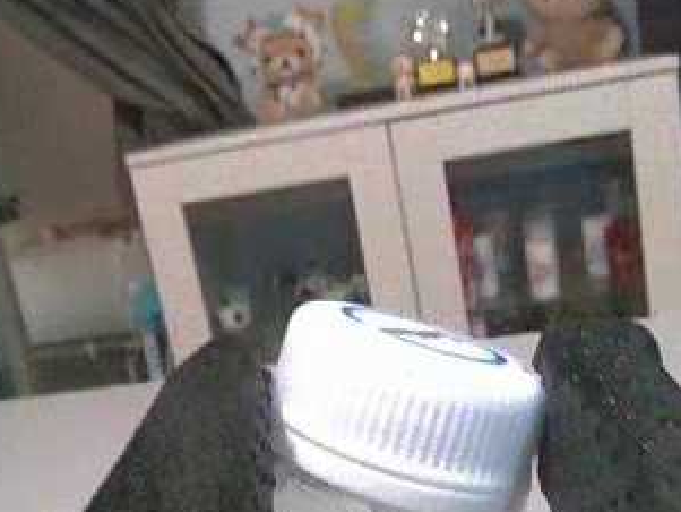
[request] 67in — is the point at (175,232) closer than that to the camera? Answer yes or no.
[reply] Yes
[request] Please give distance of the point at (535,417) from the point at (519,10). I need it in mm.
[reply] 1376mm
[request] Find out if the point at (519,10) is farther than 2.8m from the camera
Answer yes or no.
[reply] No
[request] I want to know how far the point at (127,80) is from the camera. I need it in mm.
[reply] 1434mm
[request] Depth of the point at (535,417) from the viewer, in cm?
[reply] 9.3cm
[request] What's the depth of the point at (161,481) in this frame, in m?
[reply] 0.071m
